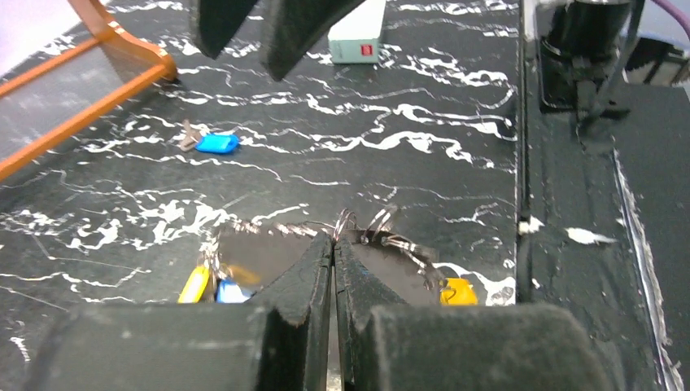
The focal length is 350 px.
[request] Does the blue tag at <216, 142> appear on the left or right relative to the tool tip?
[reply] left
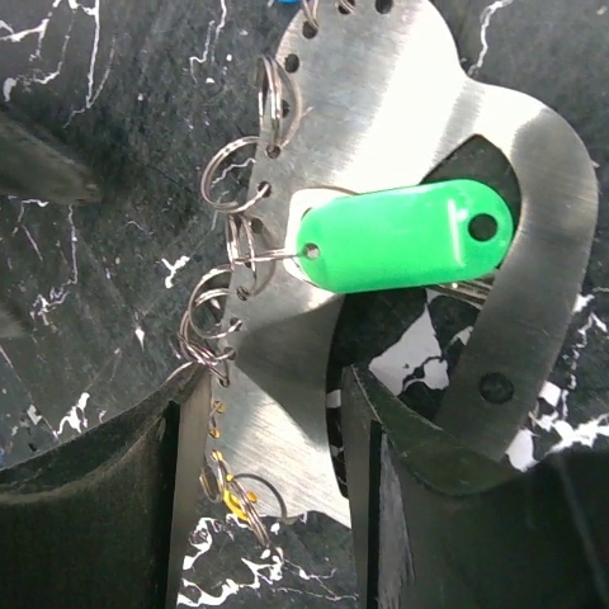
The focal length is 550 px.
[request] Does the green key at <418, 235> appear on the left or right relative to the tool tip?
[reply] right
